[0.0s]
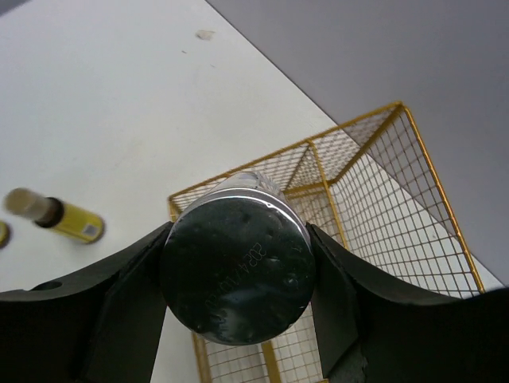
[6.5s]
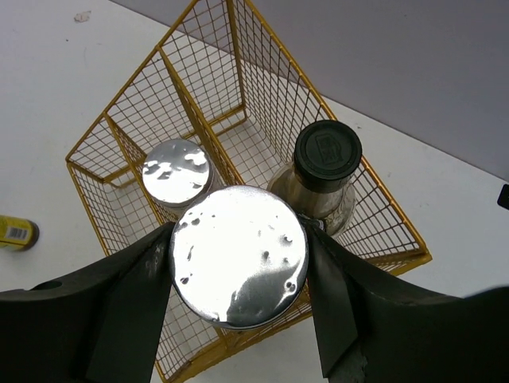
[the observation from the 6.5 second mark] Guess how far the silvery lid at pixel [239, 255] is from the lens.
12.5 centimeters
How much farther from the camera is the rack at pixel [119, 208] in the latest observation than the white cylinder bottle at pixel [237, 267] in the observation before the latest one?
33.5 centimeters
